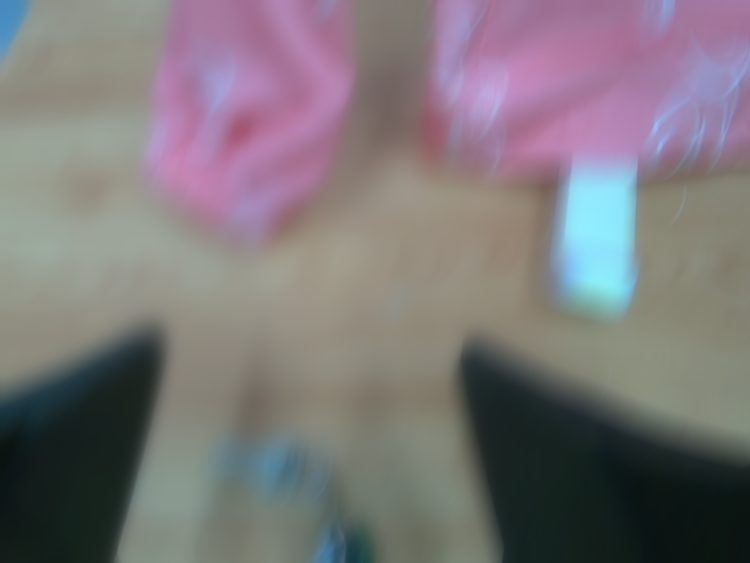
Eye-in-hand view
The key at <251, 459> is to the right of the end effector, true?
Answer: no
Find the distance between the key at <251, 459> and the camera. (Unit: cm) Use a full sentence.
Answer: The camera's distance to the key at <251, 459> comes out to 20.9 cm.
